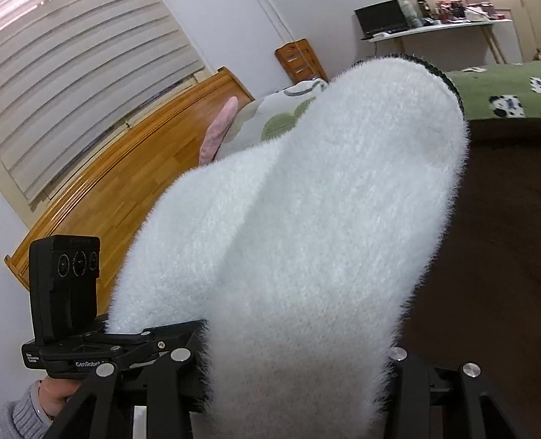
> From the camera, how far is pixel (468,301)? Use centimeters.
30.0cm.
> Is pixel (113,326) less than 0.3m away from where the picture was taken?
Yes.
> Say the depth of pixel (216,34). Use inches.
53.5in.
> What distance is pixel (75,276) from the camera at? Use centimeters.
14.6cm.
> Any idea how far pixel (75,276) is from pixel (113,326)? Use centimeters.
5.5cm.
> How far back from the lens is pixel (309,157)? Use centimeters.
9.8cm.
